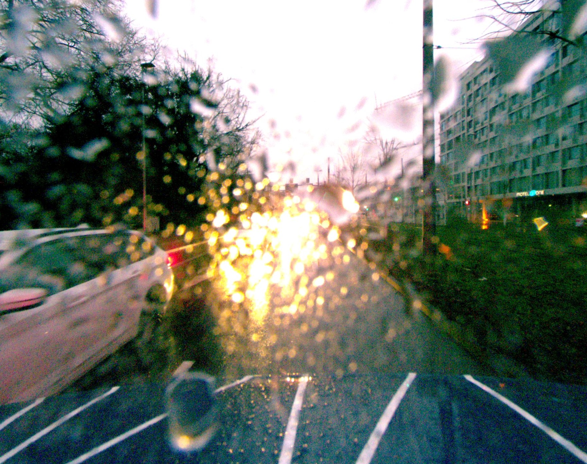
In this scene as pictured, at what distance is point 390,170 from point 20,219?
13.4 m

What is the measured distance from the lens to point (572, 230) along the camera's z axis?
32.7m

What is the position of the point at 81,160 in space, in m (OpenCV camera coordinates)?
(-8.37, -2.86, 12.77)

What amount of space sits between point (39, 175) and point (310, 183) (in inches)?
1942

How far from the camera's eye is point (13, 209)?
1073 centimetres

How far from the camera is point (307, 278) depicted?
8.39 m

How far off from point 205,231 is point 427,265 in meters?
17.3

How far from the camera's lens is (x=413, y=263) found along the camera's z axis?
368 inches

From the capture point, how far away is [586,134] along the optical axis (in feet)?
124

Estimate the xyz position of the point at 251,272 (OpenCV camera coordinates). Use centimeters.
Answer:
(-169, 165, 1329)

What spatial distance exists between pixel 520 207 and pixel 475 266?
5634 cm

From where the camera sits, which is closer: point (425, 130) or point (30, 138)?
point (425, 130)

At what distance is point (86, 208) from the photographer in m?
13.0

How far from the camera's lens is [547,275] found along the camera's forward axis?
25.0 feet

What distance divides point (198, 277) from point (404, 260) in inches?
251

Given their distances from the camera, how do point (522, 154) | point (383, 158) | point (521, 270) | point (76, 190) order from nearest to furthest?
point (521, 270) → point (76, 190) → point (383, 158) → point (522, 154)

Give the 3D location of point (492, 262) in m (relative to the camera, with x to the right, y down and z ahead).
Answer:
(6.14, 0.93, 9.57)

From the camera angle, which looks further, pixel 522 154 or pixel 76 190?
pixel 522 154

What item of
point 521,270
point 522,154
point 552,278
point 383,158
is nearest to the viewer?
point 552,278

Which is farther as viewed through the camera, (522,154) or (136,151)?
(522,154)

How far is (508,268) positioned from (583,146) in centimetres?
4472

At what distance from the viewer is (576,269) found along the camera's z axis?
811 cm

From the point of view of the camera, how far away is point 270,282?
318 inches
